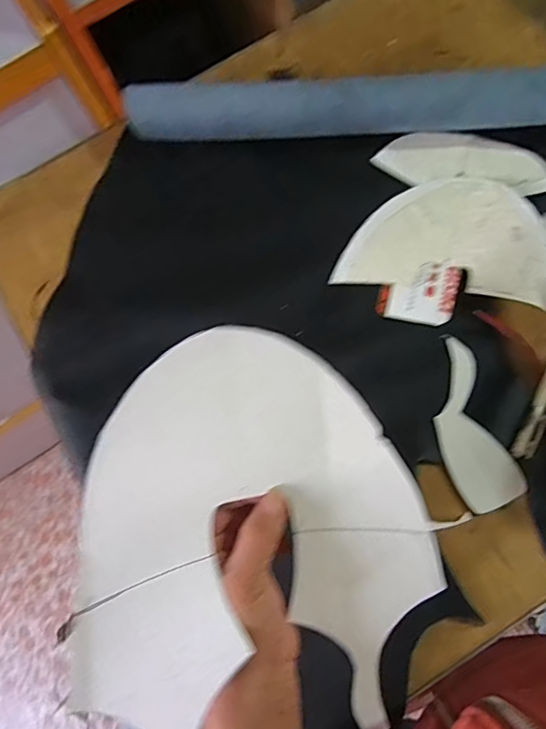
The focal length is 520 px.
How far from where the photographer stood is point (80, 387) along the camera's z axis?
48.4 cm

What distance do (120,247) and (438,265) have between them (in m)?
0.301

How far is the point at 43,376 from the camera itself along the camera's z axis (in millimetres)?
493

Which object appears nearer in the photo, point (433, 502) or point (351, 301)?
point (433, 502)

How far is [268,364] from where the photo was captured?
29.3 cm

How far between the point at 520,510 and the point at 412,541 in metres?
0.127

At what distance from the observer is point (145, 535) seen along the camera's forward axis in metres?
0.278

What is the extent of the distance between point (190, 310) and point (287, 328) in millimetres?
98

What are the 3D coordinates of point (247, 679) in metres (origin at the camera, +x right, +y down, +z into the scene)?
(-0.013, 0.162, 0.258)

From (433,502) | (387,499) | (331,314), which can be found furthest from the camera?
(331,314)

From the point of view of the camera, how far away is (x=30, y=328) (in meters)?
0.517

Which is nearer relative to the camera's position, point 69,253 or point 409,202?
point 409,202

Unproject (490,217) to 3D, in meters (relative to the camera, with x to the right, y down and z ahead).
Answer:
(0.192, -0.128, 0.454)

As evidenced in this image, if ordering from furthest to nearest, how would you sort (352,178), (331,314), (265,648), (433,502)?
(352,178) > (331,314) > (433,502) > (265,648)

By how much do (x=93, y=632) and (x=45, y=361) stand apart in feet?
0.966

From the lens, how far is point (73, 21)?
0.535 m

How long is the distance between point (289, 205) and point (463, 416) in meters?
0.261

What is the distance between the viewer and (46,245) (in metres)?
0.545

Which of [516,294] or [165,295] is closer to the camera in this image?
[516,294]

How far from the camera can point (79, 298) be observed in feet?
1.701

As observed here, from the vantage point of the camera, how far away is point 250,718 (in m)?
0.259

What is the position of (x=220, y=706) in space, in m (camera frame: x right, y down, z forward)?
(-0.027, 0.177, 0.260)

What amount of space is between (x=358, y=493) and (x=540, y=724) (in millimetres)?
142
